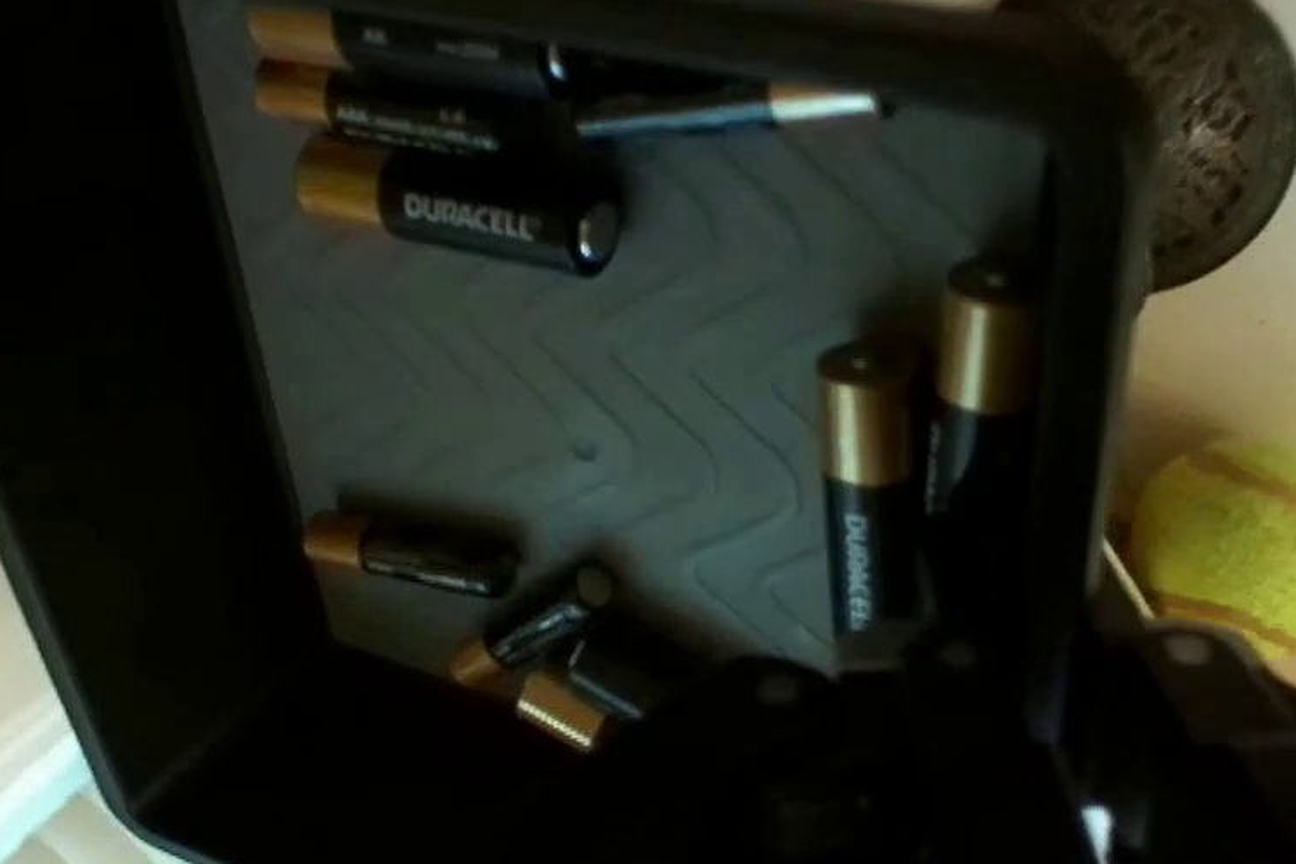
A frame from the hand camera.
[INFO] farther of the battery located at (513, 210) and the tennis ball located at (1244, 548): The tennis ball.
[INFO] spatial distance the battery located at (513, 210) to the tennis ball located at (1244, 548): 23cm.
